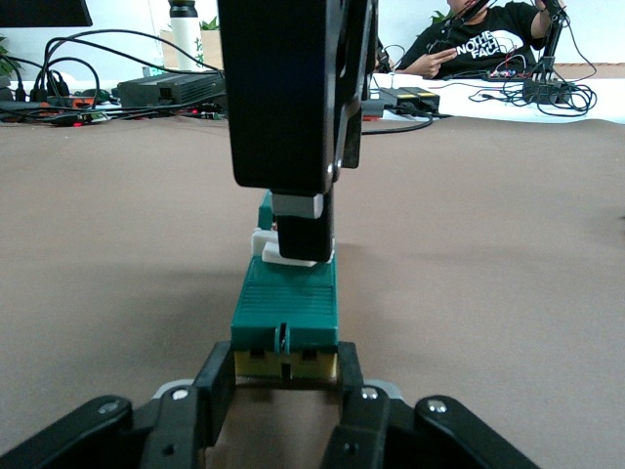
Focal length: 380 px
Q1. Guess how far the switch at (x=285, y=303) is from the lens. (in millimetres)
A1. 157 mm or so.

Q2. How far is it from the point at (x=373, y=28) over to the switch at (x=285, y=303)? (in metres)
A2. Estimated: 0.131 m.

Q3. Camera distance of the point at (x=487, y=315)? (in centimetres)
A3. I'd estimate 19.6 cm.

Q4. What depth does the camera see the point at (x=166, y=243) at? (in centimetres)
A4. That's 26.8 cm.

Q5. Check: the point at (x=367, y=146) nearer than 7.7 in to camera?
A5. Nope.

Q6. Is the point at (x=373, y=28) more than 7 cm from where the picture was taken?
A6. Yep.

